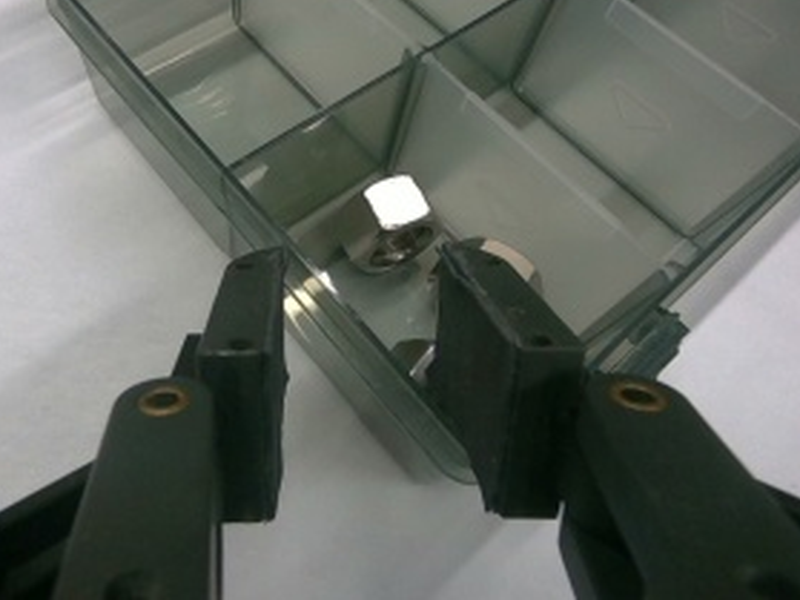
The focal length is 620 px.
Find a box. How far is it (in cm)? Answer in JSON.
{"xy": [600, 70], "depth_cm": 15.1}
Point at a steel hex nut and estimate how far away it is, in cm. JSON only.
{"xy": [388, 225], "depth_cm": 12.0}
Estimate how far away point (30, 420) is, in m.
0.13
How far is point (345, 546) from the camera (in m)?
0.12
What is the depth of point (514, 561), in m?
0.12
